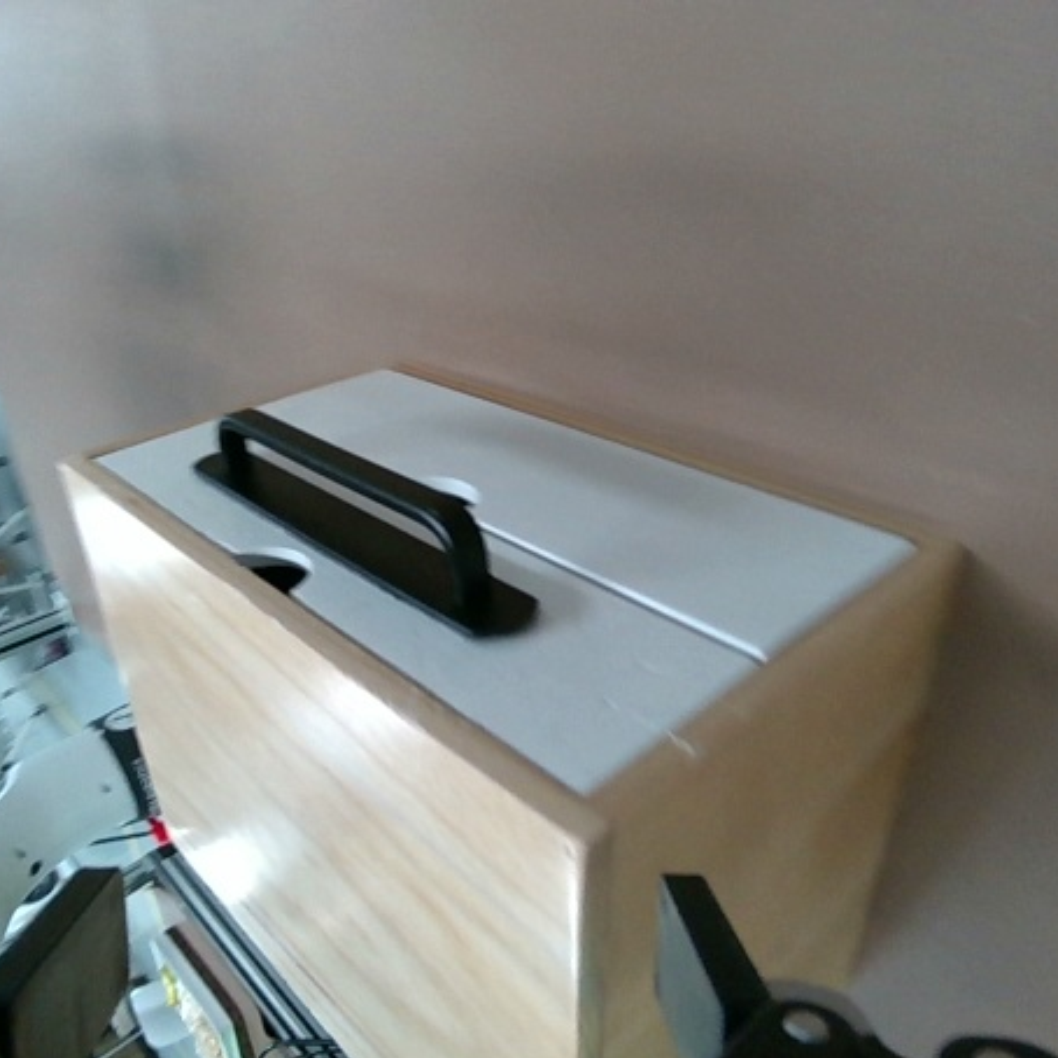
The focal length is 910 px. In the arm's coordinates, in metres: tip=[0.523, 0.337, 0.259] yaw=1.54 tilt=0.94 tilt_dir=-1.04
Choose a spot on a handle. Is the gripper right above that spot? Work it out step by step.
Handle: pixel (471, 600)
Where the gripper would land: (984, 472)
Offset right in the image ≈ -0.090 m
Offset up in the image ≈ -0.027 m
Image right, in the arm's axes = (cos(yaw), sin(yaw)) = (cos(1.54), sin(1.54)) = (0.031, 1.000)
Image up, in the arm's axes = (-sin(yaw), cos(yaw)) = (-1.000, 0.031)
Move = offset right × image right + offset up × image up = -0.090 × (0.031, 1.000) + (-0.027) × (-1.000, 0.031) = (0.024, -0.091) m
Target = tip + move = (0.523, 0.337) + (0.024, -0.091) = (0.547, 0.246) m
Length of the move = √(0.024² + (-0.091)²) = 0.094 m
Lined up (within 0.02 m)? 0.094 ≥ 0.02, so no
